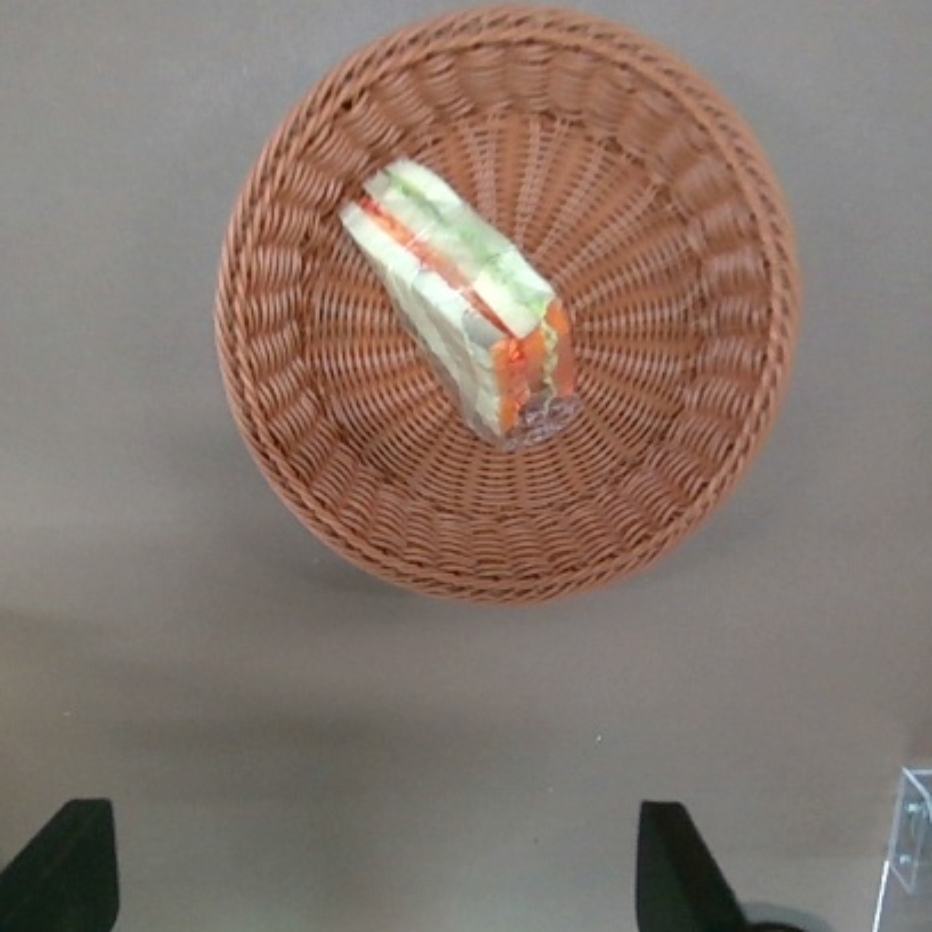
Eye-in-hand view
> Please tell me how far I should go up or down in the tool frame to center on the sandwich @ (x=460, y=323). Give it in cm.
Up by 10.3 centimetres.
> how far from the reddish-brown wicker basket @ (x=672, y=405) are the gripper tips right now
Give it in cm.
38.2 centimetres.
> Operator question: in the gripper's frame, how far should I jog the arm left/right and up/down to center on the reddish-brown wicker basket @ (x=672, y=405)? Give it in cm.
Right by 14.0 centimetres, up by 6.6 centimetres.
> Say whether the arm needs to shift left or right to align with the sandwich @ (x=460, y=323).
Right.
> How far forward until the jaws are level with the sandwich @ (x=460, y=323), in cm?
23.7 centimetres.
